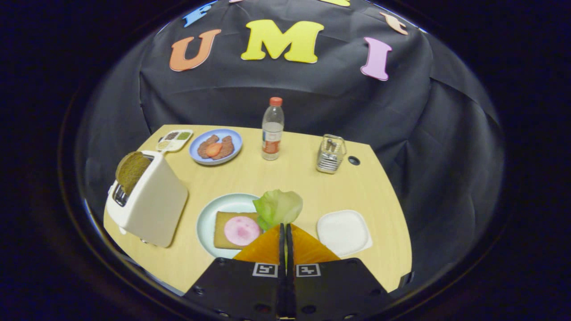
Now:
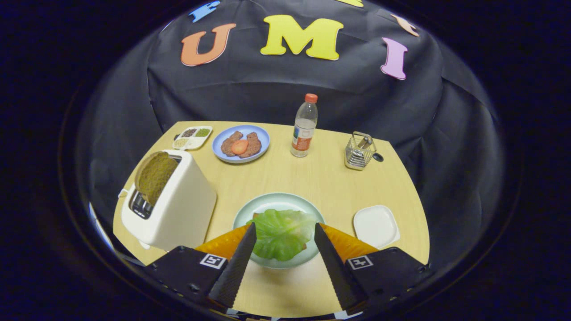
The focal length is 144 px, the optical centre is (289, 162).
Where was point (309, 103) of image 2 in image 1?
[274, 107]
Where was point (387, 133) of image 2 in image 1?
[369, 137]
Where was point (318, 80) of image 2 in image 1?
[296, 84]
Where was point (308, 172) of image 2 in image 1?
[276, 174]
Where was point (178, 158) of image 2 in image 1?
[151, 157]
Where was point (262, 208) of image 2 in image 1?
[225, 207]
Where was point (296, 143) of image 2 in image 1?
[265, 146]
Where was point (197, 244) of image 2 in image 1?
[167, 234]
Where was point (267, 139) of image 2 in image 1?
[240, 142]
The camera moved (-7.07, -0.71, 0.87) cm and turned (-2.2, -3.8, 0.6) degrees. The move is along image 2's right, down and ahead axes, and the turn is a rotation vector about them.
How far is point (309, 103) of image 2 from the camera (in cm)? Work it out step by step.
Same point in image 1: (274, 107)
Lens distortion: too large to triangulate
Estimated depth ≈ 34.4 cm
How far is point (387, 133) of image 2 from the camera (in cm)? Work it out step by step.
Same point in image 1: (369, 137)
Lens distortion: too large to triangulate
Estimated depth ≈ 73.6 cm
